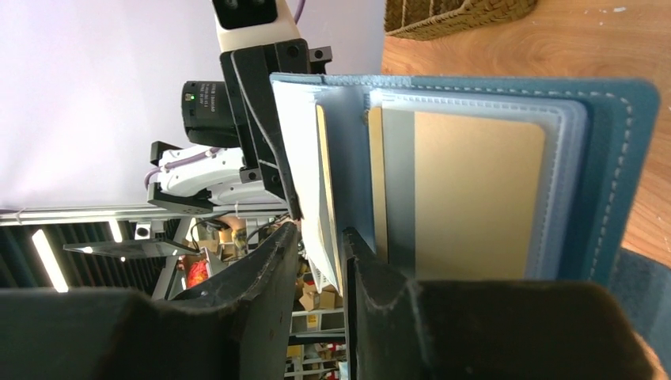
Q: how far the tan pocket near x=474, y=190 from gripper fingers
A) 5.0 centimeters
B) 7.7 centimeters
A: B) 7.7 centimeters
